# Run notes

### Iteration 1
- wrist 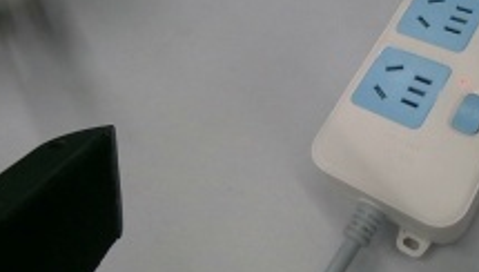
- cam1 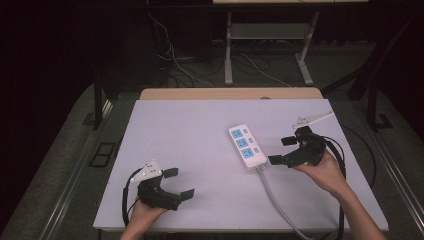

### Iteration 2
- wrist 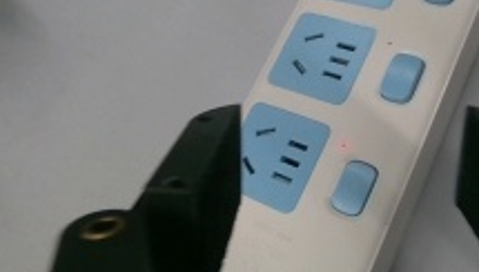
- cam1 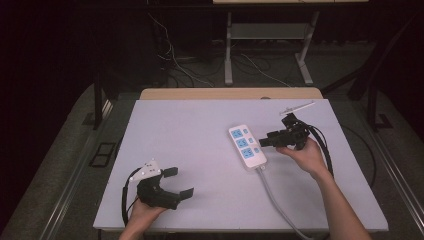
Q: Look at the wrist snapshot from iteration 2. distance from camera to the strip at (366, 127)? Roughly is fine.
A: 16 cm
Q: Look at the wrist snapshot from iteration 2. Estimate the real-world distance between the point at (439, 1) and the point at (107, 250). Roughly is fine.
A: 15 cm

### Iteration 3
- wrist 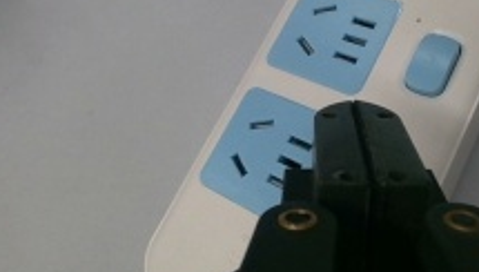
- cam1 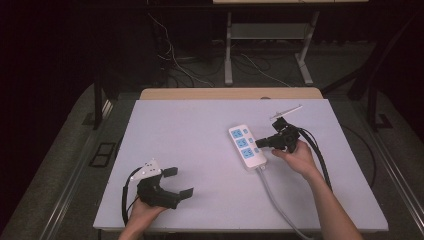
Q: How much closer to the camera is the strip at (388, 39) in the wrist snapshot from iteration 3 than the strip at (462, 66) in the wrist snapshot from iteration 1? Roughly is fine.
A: 6 cm
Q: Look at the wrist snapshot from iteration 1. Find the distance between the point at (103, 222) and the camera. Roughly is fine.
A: 9 cm
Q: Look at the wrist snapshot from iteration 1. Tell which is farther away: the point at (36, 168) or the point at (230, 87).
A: the point at (230, 87)
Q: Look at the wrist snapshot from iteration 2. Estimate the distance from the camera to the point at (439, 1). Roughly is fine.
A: 17 cm
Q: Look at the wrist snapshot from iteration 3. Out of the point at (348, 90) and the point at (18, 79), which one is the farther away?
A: the point at (18, 79)
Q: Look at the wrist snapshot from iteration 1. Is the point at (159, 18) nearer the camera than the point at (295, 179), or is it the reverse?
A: the point at (295, 179)
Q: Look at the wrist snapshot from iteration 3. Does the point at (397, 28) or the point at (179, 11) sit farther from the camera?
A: the point at (179, 11)
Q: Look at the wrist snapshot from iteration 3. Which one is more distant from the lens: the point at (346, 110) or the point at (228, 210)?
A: the point at (228, 210)
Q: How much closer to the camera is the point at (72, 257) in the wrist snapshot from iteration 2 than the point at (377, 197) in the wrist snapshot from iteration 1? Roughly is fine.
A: 12 cm
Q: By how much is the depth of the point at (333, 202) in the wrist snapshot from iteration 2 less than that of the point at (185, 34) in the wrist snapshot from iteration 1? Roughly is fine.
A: 16 cm
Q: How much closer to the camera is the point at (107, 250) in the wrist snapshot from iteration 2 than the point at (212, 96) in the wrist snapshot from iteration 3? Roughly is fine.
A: 13 cm
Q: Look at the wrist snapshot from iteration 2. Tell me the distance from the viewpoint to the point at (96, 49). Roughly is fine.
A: 28 cm
